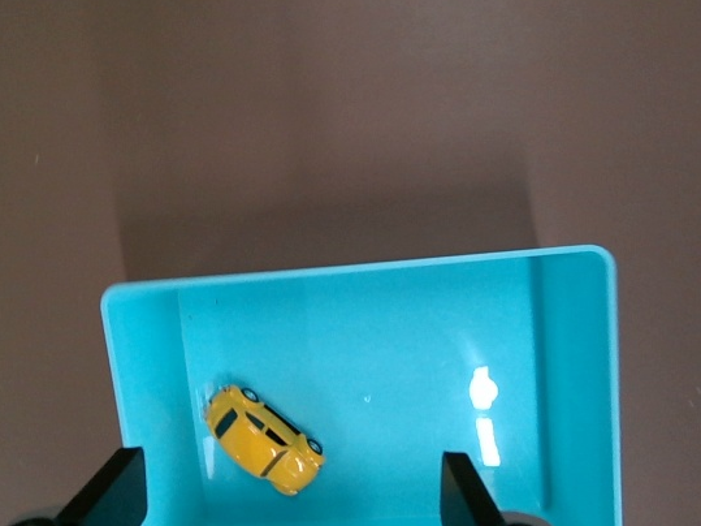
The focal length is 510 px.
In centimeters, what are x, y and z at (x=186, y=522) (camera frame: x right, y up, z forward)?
(-13.2, -21.0, 39.3)

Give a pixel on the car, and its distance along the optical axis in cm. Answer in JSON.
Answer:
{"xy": [263, 438], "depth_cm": 38.7}

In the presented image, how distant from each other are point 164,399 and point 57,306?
13.6cm

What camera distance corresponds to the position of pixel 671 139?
39.4 cm

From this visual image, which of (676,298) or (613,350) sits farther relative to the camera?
(676,298)

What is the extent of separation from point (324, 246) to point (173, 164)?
14.1 cm

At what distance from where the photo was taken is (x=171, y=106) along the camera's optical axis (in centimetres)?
40.4

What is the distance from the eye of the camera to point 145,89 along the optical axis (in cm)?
40.4

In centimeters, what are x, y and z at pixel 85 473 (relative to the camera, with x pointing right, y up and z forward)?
(-23.9, -19.0, 43.6)

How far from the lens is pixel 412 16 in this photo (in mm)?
392

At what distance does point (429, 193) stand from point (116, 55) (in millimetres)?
276

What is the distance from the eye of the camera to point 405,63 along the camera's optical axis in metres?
0.395

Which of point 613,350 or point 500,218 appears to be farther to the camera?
point 500,218

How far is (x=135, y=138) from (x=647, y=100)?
40.2cm

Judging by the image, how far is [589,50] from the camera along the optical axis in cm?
39.0

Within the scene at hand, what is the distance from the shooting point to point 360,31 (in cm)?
39.4

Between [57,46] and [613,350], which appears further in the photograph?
[57,46]

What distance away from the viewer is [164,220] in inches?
16.26
